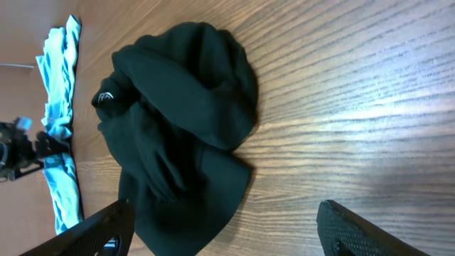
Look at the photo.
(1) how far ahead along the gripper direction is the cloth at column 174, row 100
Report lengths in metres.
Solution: 0.138 m
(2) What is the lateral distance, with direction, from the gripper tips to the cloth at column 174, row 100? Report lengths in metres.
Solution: Left: 0.049 m
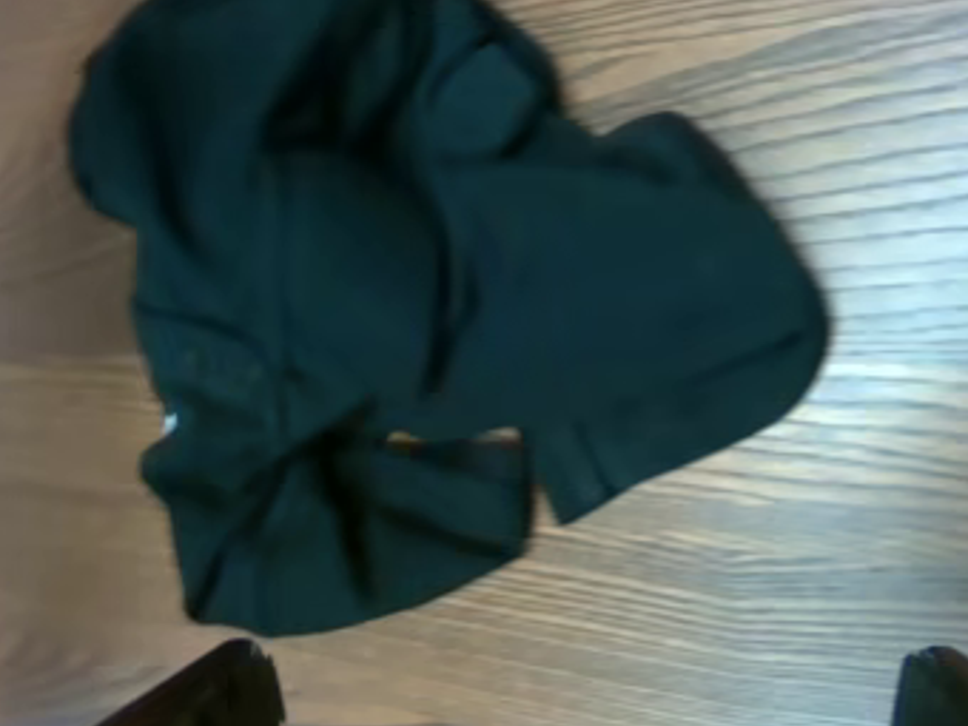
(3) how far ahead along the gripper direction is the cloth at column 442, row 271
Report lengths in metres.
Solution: 0.279 m
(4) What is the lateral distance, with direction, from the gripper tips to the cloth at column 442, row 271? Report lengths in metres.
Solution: Left: 0.059 m
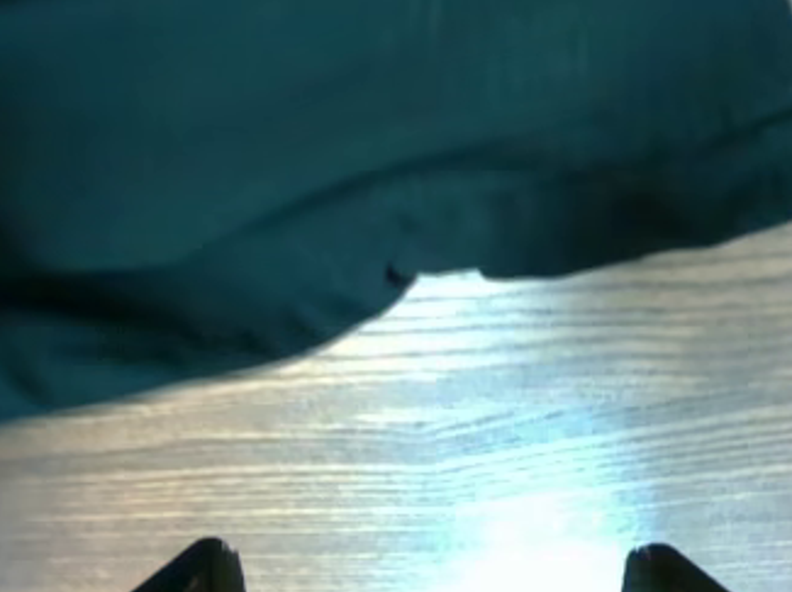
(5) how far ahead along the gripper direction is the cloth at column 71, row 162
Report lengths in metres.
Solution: 0.237 m
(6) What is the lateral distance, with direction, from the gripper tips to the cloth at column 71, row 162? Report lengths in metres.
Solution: Left: 0.145 m
